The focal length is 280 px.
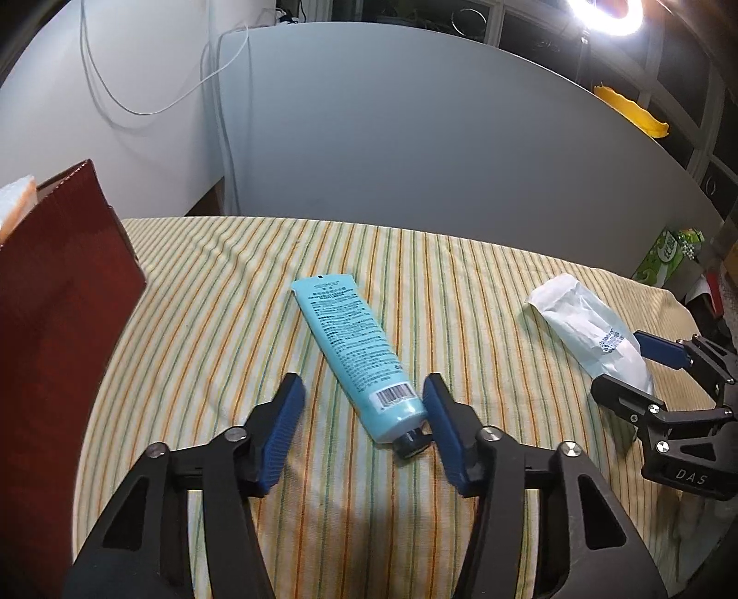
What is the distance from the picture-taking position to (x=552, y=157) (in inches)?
15.68

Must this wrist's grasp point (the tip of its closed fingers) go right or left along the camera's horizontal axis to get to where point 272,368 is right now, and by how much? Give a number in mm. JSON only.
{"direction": "left", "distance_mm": 46}

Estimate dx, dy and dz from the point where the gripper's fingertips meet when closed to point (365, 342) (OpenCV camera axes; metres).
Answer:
(0.001, -0.019, 0.003)

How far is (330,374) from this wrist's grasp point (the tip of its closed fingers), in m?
0.017

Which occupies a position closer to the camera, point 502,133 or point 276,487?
point 276,487

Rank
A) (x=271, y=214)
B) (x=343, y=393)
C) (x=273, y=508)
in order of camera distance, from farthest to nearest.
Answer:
(x=271, y=214) → (x=343, y=393) → (x=273, y=508)

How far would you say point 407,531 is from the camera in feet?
0.296

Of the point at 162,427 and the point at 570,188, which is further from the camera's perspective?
the point at 570,188

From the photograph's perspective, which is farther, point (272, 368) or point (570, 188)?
point (570, 188)

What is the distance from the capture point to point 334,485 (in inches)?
4.00

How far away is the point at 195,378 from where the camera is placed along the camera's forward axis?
0.412ft

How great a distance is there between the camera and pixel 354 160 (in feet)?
1.567

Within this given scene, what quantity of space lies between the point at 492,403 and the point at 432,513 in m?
0.063

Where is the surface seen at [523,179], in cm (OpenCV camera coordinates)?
(31.5, -25.6, 45.0)

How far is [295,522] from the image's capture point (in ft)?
0.294

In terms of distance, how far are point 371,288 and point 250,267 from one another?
8.1cm

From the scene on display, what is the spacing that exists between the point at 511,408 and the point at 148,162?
49.4cm

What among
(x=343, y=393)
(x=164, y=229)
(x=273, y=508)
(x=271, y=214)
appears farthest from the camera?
(x=271, y=214)

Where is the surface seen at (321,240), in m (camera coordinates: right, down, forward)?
(-0.031, -0.048, 0.195)

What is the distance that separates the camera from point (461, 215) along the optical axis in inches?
21.43

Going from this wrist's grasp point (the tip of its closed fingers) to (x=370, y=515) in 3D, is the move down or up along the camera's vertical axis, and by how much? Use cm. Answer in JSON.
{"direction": "down", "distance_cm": 5.2}

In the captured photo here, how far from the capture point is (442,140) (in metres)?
0.424

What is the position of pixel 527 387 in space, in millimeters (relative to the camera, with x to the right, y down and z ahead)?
(92, 45, 135)

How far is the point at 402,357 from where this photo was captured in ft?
0.466

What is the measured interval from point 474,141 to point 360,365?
0.479 meters

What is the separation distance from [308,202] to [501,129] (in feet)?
1.362

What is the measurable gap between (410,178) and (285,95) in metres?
0.286
